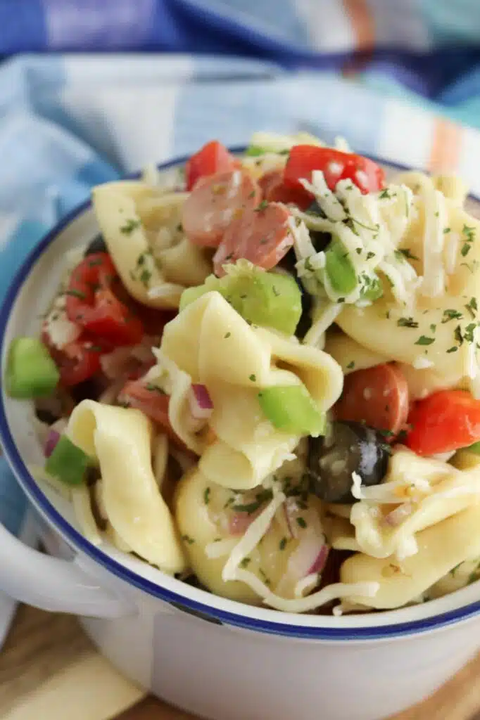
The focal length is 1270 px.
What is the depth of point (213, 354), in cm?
25.3
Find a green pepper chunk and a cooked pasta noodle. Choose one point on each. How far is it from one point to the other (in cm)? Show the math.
Green pepper chunk: at (256, 297), depth ≈ 25.2 cm
Cooked pasta noodle: at (127, 481), depth ≈ 25.1 cm
Offset in the image plane ≈ 4.4 cm
Depth offset = 25.2 - 25.1 = 0.1 cm
Total distance = √(offset in the image plane² + depth offset²) = √(4.4² + 0.1²) = 4.4 cm
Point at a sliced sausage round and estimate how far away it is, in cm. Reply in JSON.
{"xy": [217, 205], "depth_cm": 27.2}
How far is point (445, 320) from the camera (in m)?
0.258
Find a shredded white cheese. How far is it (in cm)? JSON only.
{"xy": [309, 598], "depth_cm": 24.7}
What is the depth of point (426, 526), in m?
0.252
